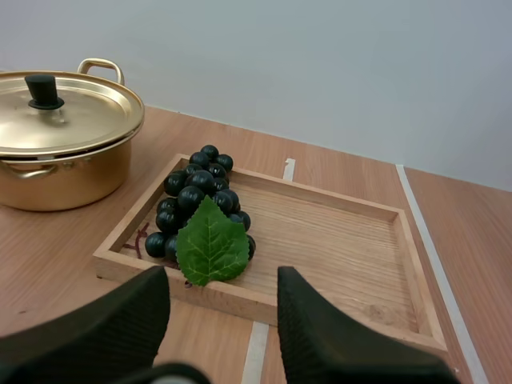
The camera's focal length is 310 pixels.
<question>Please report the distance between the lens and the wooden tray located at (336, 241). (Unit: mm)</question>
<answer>Roughly 305 millimeters.</answer>
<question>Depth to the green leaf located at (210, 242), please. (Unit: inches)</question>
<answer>Roughly 8.7 inches.</answer>
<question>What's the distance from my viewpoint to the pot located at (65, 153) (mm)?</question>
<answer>Roughly 238 millimeters.</answer>
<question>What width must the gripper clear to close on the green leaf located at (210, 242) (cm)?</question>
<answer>Roughly 5.4 centimeters.</answer>
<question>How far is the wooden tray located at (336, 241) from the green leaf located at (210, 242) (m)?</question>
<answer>Roughly 0.139 meters.</answer>
